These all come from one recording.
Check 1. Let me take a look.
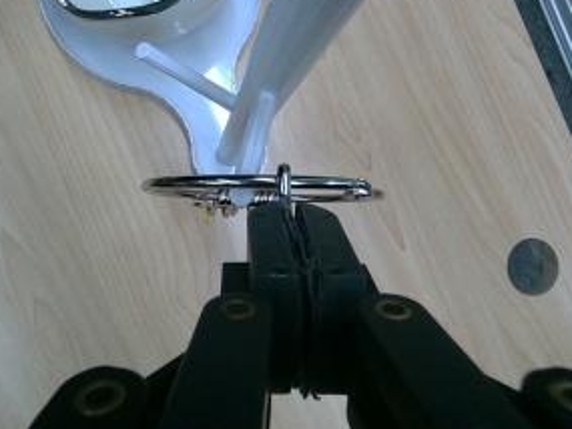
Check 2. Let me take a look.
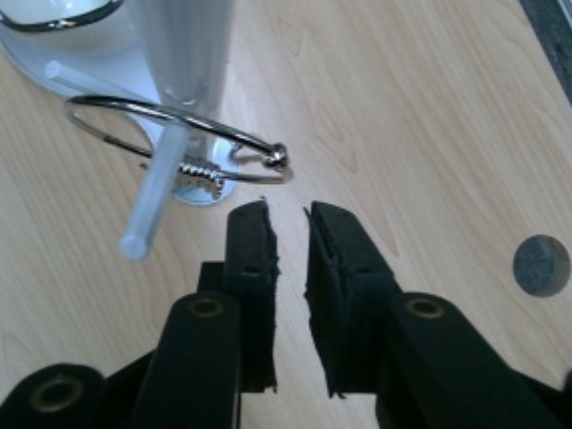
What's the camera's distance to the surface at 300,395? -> 12.7 inches
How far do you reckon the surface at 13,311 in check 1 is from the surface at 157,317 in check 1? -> 4.1 inches
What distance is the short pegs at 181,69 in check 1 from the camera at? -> 7.1 inches
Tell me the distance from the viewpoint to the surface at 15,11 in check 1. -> 12.2 inches
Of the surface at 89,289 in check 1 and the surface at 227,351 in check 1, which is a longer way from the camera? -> the surface at 89,289 in check 1
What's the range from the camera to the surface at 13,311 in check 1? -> 11.8 inches
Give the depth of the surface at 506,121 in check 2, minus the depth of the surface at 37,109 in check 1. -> 2.0 inches
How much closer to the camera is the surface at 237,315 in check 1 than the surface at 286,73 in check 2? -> 10.1 inches
